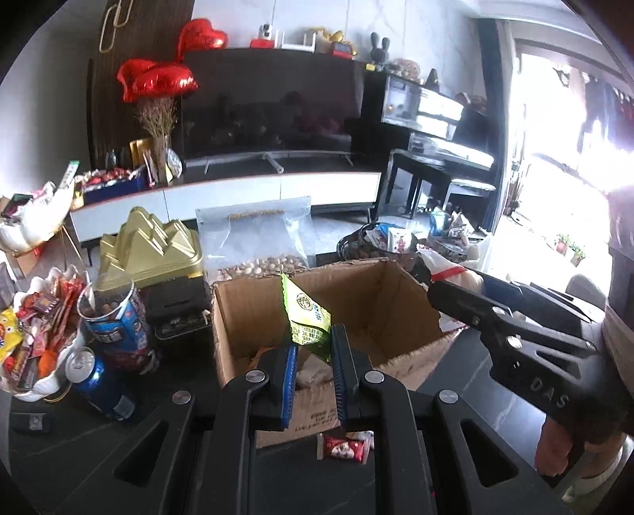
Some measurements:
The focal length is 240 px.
(1) Quick one: depth of the surface at [479, 196] (feet)? Leave out the unit.
Solution: 5.8
(2) What's the camera depth reading for the surface at [396, 310] (feet)? Leave out the unit.
Solution: 1.1
(3) Quick one: the cardboard box at pixel [380, 293] or the surface at [467, 101], which is farther out from the camera?
Solution: surface at [467, 101]
(4) How far away does the surface at [432, 170] sit from the point where this was shot (feet)? Leave out the unit.
Solution: 5.1
(5) Give me the range from the camera to the surface at [190, 130]. In feet, please. Leave out the unit.
Solution: 3.7
(6) depth from camera for the surface at [324, 331]
In feet, please. Leave out the unit.
Solution: 0.4
